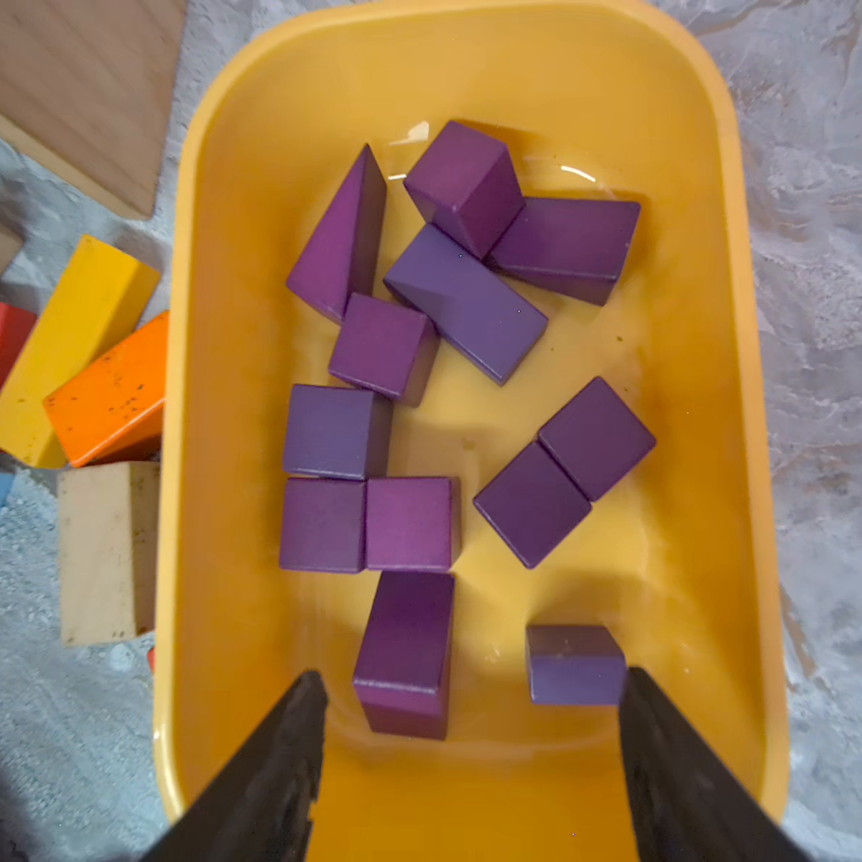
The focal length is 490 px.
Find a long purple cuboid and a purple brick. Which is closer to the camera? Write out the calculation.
Long purple cuboid: pixel (437, 279), depth ≈ 18.6 cm
Purple brick: pixel (404, 654), depth ≈ 16.5 cm
Comparison: 16.5 < 18.6
Answer: purple brick
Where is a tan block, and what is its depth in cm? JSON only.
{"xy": [107, 498], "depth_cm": 17.7}
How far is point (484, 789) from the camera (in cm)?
16.5
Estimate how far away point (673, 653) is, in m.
0.170
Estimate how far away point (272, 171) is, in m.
0.175
